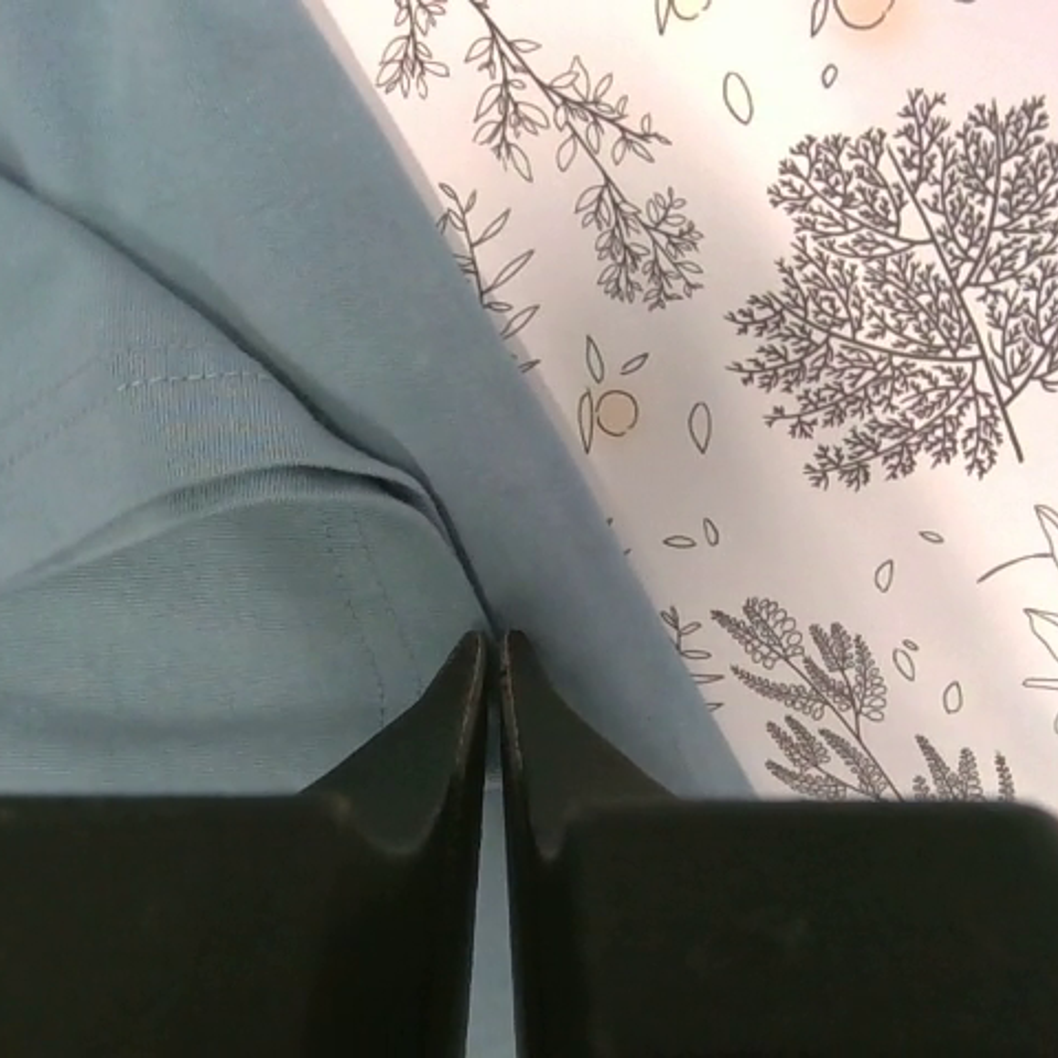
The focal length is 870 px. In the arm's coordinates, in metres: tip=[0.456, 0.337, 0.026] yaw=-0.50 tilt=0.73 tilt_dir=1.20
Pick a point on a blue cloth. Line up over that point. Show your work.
Blue cloth: at (175, 450)
Where the gripper would land: (493, 648)
Error right in the image: about -0.052 m
Error up in the image: about 0.034 m
Image right, in the arm's axes = (cos(yaw), sin(yaw)) = (cos(-0.50), sin(-0.50)) = (0.878, -0.479)
Image up, in the arm's axes = (-sin(yaw), cos(yaw)) = (0.479, 0.878)
Move = error right * image right + error up * image up = -0.052 * (0.878, -0.479) + 0.034 * (0.479, 0.878) = (-0.029, 0.055) m
New position = tip + move = (0.456, 0.337) + (-0.029, 0.055) = (0.427, 0.392) m
Distance to move = sqrt((-0.029)^2 + 0.055^2) = 0.062 m
Lined up before moving (within 0.02 m)? 0.062 >= 0.02, so no
